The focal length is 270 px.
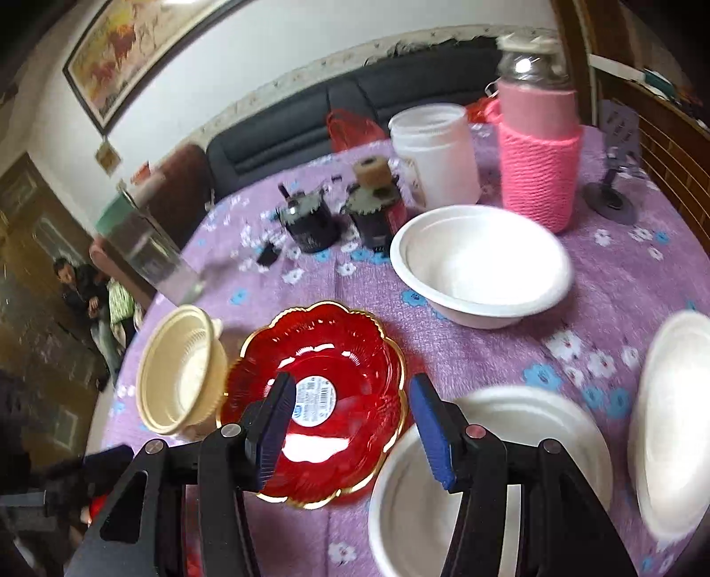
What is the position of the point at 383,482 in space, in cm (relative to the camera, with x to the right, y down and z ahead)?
(1.7, 9.2, 12.1)

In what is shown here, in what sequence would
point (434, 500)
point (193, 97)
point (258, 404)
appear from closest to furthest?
1. point (258, 404)
2. point (434, 500)
3. point (193, 97)

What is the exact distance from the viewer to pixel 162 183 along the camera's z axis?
1.139 m

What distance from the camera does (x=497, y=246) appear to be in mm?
206

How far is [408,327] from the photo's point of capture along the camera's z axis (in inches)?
8.60

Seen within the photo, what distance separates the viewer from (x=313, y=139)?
3.752 feet

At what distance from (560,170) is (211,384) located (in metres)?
0.354

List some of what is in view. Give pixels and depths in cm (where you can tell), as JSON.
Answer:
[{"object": "seated person", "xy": [84, 293]}, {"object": "pink-sleeved flask", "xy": [537, 147], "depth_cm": 14.5}, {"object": "white jar", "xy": [435, 151], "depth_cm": 21.6}]

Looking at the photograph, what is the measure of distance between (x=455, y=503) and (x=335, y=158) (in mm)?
532

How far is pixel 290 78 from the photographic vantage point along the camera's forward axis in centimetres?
107.4

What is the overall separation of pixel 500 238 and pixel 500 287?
44 mm

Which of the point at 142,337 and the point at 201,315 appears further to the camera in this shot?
the point at 142,337

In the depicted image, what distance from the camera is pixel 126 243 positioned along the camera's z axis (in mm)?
284

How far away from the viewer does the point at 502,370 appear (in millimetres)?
168

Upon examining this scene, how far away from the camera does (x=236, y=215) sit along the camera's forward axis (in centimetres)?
49.7

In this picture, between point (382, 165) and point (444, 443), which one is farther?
point (382, 165)

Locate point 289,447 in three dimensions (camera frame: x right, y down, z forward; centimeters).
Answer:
(-4.9, 11.4, 19.6)

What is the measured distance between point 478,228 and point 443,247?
1.44 inches
